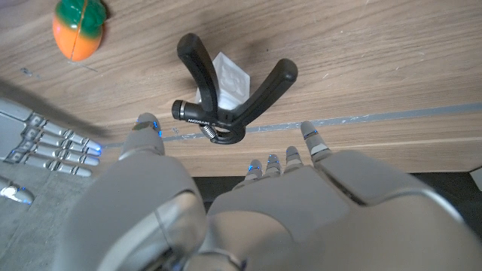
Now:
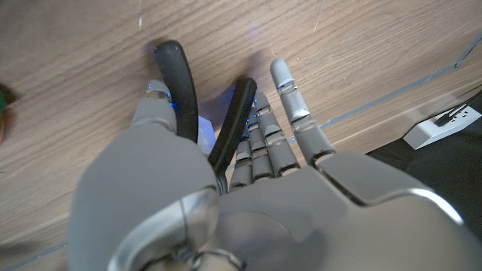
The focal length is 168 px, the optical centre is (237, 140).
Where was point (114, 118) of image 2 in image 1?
[168, 50]
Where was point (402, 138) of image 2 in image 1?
[468, 173]
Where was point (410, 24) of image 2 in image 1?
out of view
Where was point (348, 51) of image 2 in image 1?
[407, 36]
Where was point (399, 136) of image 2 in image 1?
[465, 169]
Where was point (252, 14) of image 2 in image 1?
out of view
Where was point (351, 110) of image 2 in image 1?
[398, 111]
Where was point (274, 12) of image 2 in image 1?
out of view
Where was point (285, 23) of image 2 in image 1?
out of view
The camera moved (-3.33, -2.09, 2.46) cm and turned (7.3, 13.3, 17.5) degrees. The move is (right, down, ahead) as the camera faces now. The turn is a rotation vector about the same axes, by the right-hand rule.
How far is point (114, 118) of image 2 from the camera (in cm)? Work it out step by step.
Same point in image 1: (168, 50)
Lens distortion: small, but non-square pixels can throw off triangulation
Depth by eye ≈ 16.6 cm
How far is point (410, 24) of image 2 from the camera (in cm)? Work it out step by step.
Same point in image 1: out of view, so can't triangulate
Depth by eye ≈ 19.9 cm
